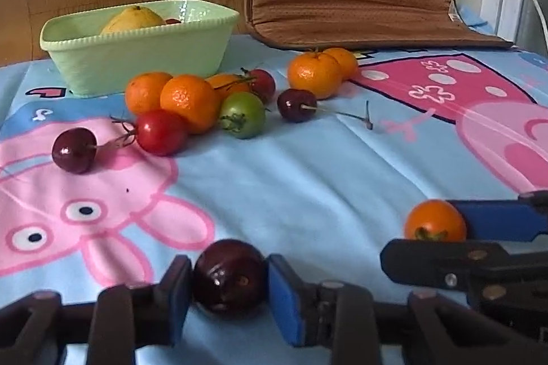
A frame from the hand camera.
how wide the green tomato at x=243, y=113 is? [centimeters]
around 2.7 cm
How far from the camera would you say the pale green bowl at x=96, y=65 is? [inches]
around 11.9 in
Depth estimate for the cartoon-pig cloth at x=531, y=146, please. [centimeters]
around 24.8 cm
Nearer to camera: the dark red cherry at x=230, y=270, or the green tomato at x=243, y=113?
the dark red cherry
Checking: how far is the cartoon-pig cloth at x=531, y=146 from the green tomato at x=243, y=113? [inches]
around 8.3 in
